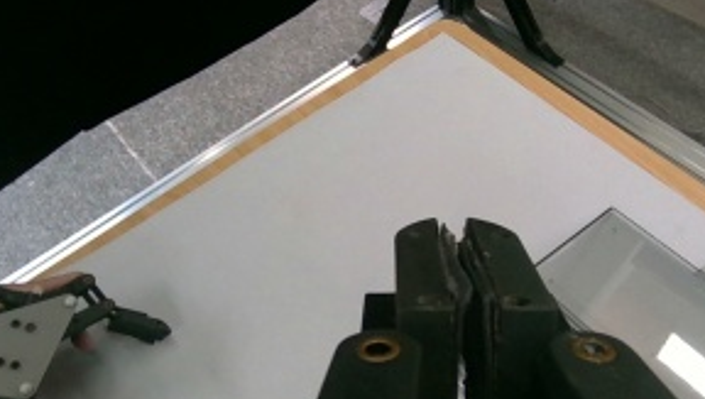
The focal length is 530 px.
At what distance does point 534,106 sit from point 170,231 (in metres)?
0.347

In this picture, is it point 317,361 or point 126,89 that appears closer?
point 317,361

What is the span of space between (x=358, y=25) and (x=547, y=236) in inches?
53.07

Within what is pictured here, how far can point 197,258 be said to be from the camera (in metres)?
0.452

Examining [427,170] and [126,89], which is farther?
[126,89]

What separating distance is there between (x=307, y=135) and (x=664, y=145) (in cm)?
103.5

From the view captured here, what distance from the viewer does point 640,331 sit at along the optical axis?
1.182 ft

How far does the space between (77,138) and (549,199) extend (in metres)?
1.415

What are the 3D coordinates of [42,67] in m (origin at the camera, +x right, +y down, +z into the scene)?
(-0.577, -0.246, 1.079)

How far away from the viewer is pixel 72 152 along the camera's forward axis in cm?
149.3

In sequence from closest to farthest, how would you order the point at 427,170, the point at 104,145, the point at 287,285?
the point at 287,285 < the point at 427,170 < the point at 104,145

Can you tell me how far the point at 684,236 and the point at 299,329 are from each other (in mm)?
311

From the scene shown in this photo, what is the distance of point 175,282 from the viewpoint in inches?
17.36

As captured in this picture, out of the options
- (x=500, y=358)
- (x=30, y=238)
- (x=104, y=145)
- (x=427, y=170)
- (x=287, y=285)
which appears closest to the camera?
(x=500, y=358)

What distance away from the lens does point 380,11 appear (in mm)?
1660

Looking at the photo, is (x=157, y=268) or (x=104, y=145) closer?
(x=157, y=268)

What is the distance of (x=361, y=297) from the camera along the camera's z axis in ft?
1.344

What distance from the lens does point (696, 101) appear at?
1279 mm

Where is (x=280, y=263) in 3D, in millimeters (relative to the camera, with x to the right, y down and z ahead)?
(-57, 52, 437)

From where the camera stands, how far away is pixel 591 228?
0.410 metres

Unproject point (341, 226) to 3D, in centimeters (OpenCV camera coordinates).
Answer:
(-0.8, 2.3, 44.9)

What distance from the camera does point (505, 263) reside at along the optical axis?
0.087m

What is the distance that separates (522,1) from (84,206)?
121.8 cm
